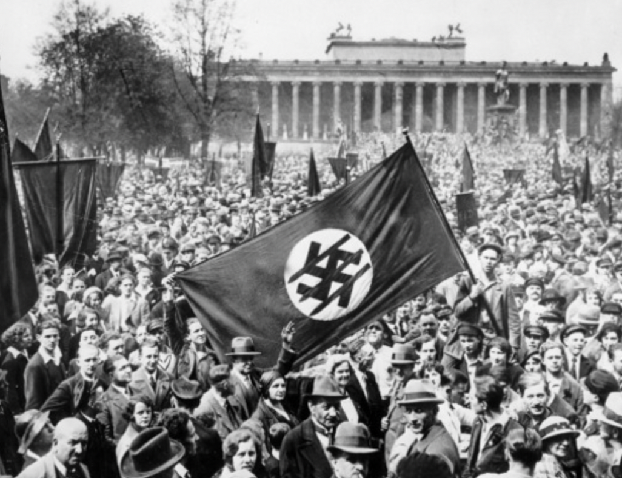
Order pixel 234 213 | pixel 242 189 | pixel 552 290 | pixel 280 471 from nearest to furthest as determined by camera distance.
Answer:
pixel 280 471 < pixel 552 290 < pixel 234 213 < pixel 242 189

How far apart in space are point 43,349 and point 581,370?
430 cm

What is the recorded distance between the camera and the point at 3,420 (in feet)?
23.3

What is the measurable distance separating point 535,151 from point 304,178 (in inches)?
655

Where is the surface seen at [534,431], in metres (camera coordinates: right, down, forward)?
(1.15, 0.99, 5.53)

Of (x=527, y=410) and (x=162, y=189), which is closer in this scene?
(x=527, y=410)

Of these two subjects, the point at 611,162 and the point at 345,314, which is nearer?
the point at 345,314

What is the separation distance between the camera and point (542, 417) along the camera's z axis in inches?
267

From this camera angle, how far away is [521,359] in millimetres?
9398

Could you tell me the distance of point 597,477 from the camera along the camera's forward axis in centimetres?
618

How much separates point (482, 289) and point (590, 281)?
10.5ft

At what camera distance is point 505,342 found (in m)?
7.99

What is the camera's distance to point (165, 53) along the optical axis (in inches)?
1860

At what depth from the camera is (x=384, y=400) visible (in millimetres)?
8078

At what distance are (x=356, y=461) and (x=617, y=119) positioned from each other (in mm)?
57055

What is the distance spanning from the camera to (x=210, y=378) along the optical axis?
7316 mm

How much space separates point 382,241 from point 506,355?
4.09 feet

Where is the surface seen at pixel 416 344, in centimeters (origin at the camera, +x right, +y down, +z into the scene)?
(86, 86, 885)

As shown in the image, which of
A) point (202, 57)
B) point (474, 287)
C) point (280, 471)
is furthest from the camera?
point (202, 57)

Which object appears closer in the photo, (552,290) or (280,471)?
(280,471)

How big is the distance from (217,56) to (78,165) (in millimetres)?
35574

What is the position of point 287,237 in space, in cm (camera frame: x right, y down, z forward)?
(-17, -1, 780)

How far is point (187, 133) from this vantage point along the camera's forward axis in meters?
51.7
